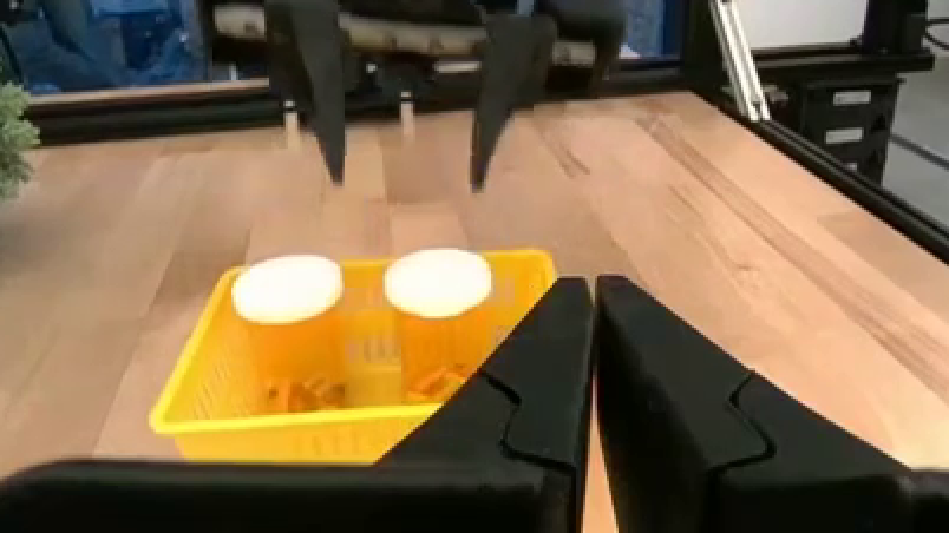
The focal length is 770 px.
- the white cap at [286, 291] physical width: 4.6 centimeters
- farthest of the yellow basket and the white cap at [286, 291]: The white cap
